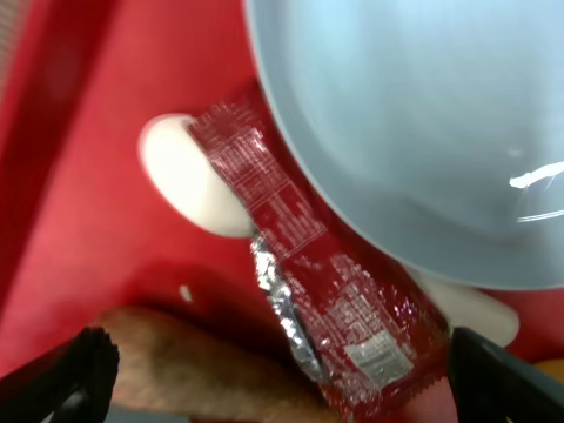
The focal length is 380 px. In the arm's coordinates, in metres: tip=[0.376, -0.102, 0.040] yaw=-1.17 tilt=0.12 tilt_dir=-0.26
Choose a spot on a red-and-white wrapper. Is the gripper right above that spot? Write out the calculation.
Red-and-white wrapper: pixel (315, 282)
Going straight down, the gripper lands at: (271, 285)
Gap right in the image ~ 0.014 m
Gap up in the image ~ 0.002 m
Image right, in the arm's axes = (cos(yaw), sin(yaw)) = (cos(-1.17), sin(-1.17)) = (0.390, -0.921)
Image up, in the arm's axes = (-sin(yaw), cos(yaw)) = (0.921, 0.390)
Move = gap right * image right + gap up * image up = 0.014 * (0.390, -0.921) + 0.002 * (0.921, 0.390) = (0.007, -0.012) m
New position = tip + move = (0.376, -0.102) + (0.007, -0.012) = (0.383, -0.114) m
Length of the move = sqrt(0.007**2 + (-0.012)**2) = 0.014 m
Lined up (within 0.02 m)? 0.014 < 0.02, so yes
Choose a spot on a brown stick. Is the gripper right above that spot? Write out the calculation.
Brown stick: pixel (199, 364)
Going straight down, the gripper lands at: (271, 285)
Gap right in the image ~ -0.025 m
Gap up in the image ~ -0.031 m
Image right, in the arm's axes = (cos(yaw), sin(yaw)) = (cos(-1.17), sin(-1.17)) = (0.390, -0.921)
Image up, in the arm's axes = (-sin(yaw), cos(yaw)) = (0.921, 0.390)
Move = gap right * image right + gap up * image up = -0.025 * (0.390, -0.921) + (-0.031) * (0.921, 0.390) = (-0.038, 0.011) m
New position = tip + move = (0.376, -0.102) + (-0.038, 0.011) = (0.338, -0.091) m
Length of the move = sqrt((-0.038)**2 + 0.011**2) = 0.040 m
Lined up (within 0.02 m)? 0.040 >= 0.02, so no
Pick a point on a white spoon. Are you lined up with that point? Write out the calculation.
White spoon: pixel (193, 187)
Going straight down, the gripper lands at: (271, 285)
Gap right in the image ~ -0.025 m
Gap up in the image ~ 0.030 m
Image right, in the arm's axes = (cos(yaw), sin(yaw)) = (cos(-1.17), sin(-1.17)) = (0.390, -0.921)
Image up, in the arm's axes = (-sin(yaw), cos(yaw)) = (0.921, 0.390)
Move = gap right * image right + gap up * image up = -0.025 * (0.390, -0.921) + 0.030 * (0.921, 0.390) = (0.018, 0.035) m
New position = tip + move = (0.376, -0.102) + (0.018, 0.035) = (0.394, -0.067) m
Length of the move = sqrt(0.018**2 + 0.035**2) = 0.039 m
Lined up (within 0.02 m)? 0.039 >= 0.02, so no
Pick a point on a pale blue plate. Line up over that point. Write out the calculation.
Pale blue plate: pixel (457, 129)
Going straight down, the gripper lands at: (271, 285)
Gap right in the image ~ 0.061 m
Gap up in the image ~ 0.048 m
Image right, in the arm's axes = (cos(yaw), sin(yaw)) = (cos(-1.17), sin(-1.17)) = (0.390, -0.921)
Image up, in the arm's axes = (-sin(yaw), cos(yaw)) = (0.921, 0.390)
Move = gap right * image right + gap up * image up = 0.061 * (0.390, -0.921) + 0.048 * (0.921, 0.390) = (0.068, -0.037) m
New position = tip + move = (0.376, -0.102) + (0.068, -0.037) = (0.444, -0.139) m
Length of the move = sqrt(0.068**2 + (-0.037)**2) = 0.077 m
Lined up to begin with (within 0.02 m)? 0.077 >= 0.02, so no
